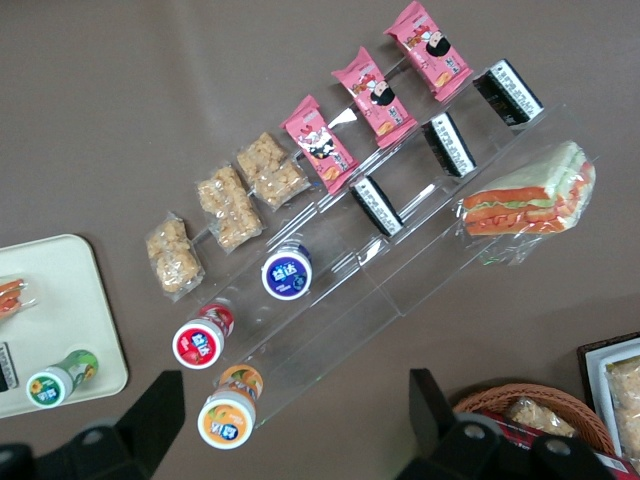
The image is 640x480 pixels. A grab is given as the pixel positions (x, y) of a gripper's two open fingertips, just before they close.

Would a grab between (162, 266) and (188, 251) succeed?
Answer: No

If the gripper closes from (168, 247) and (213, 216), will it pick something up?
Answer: No

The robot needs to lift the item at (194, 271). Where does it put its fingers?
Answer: [[149, 269], [198, 242]]

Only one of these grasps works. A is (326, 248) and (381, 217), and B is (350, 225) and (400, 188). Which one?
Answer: B

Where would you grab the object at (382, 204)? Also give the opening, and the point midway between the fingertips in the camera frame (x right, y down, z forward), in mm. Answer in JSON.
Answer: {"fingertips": [[357, 218], [391, 193]], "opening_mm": 51, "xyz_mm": [61, -42, 469]}

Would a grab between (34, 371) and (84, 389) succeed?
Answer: Yes

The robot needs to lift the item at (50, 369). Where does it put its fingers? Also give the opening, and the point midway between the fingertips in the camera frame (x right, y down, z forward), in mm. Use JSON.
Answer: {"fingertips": [[43, 360], [75, 400]], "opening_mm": 74, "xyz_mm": [-384, 204, 554]}

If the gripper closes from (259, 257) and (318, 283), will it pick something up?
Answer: Yes

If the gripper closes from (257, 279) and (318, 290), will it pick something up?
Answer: Yes

